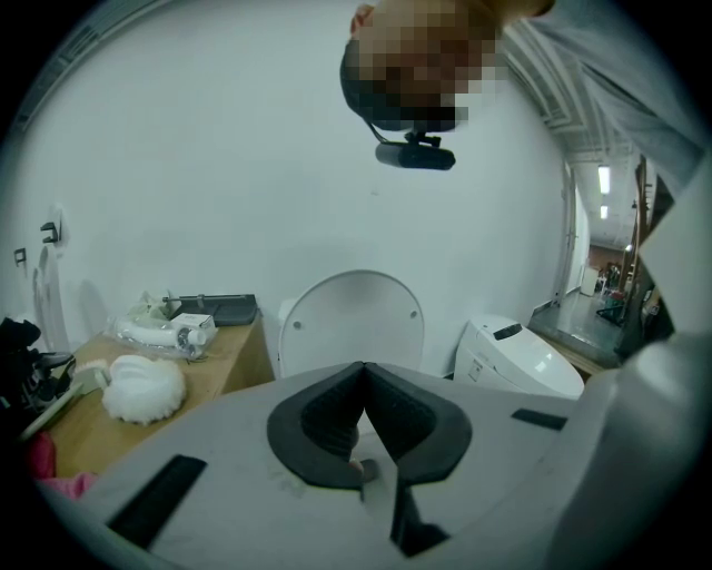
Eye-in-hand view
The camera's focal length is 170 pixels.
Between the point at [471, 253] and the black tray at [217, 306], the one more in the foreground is the black tray at [217, 306].
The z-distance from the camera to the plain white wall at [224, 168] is 0.364m.
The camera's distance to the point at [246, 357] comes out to 0.335m.
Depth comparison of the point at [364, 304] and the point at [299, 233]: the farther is the point at [299, 233].
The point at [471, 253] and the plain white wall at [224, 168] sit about 1.008m from each other.
